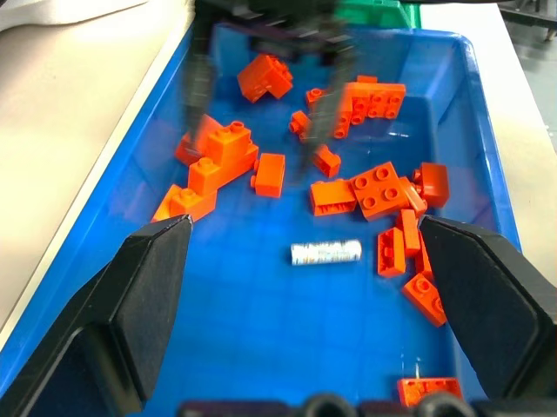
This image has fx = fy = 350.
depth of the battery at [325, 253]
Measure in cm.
roughly 21.2 cm
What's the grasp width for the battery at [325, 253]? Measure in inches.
roughly 0.5 in
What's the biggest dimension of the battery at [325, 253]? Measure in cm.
roughly 4.4 cm
